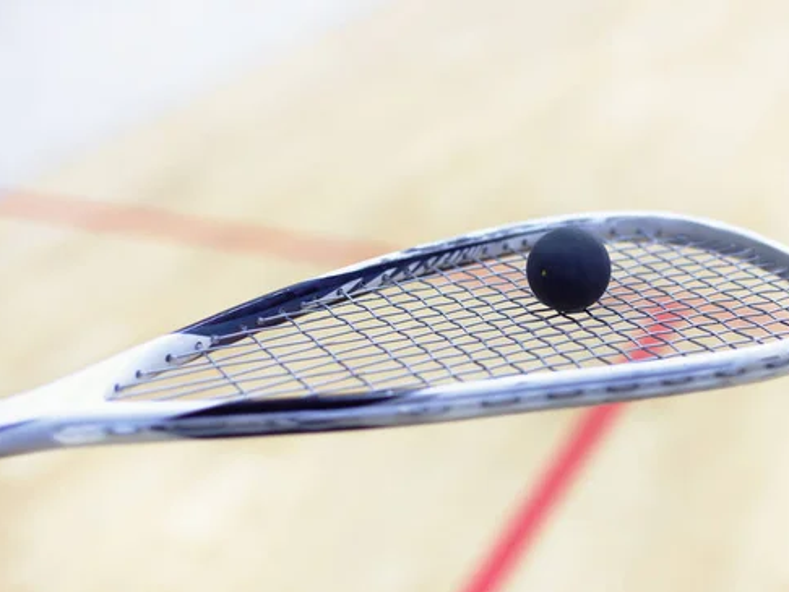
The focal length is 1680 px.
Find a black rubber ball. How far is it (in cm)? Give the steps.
Location: (569, 270)
Edge pixels: (552, 307), (585, 231)
Span in the image = sqrt((585 - 552)^2 + (307 - 231)^2) = 83 px
Real span ≈ 3.9 cm
Distance from the camera = focal length * real span / span in the image = 1680 * 3.9 / 83 = 78.9 cm
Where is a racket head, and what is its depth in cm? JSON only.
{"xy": [513, 336], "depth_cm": 79.1}
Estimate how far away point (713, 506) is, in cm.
95.7
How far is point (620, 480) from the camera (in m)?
0.987
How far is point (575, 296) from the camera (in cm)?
78.2
